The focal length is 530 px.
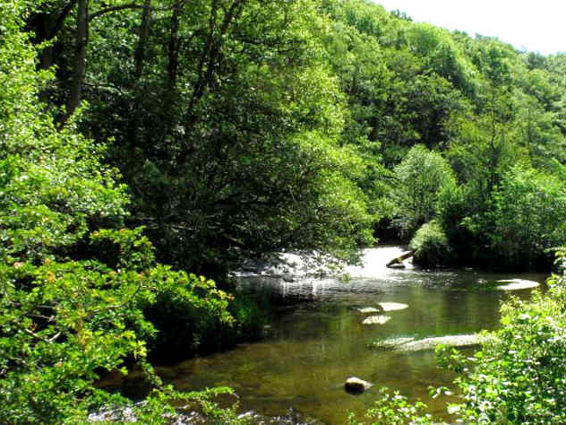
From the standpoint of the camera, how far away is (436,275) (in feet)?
92.8

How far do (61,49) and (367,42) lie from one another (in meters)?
55.1

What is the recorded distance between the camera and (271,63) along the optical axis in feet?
62.9

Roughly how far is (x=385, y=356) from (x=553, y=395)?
855 cm

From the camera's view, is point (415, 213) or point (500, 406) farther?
point (415, 213)

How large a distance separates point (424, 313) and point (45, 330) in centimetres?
1530

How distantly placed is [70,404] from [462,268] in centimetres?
3036

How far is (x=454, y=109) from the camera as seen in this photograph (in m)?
60.4

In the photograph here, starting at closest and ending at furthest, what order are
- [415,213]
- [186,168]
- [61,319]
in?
[61,319] < [186,168] < [415,213]

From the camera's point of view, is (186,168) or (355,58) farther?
(355,58)

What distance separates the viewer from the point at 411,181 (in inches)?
1736

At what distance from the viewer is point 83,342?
13.7 ft

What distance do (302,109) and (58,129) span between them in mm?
9610

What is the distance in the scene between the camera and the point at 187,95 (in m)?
18.3

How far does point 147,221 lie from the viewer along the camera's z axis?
49.4 feet

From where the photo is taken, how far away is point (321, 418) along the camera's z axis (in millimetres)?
9561

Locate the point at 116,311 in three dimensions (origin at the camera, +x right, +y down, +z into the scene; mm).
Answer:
(-1429, 857, 4767)

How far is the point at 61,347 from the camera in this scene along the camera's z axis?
4223 mm

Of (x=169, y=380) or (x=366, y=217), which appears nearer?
(x=169, y=380)

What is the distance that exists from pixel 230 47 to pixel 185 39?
177cm

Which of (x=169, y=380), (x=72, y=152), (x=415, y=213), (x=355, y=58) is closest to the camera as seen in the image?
(x=72, y=152)

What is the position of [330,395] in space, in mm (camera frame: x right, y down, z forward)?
(946, 3659, 10638)

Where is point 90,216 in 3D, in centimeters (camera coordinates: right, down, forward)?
(-413, 9, 1191)
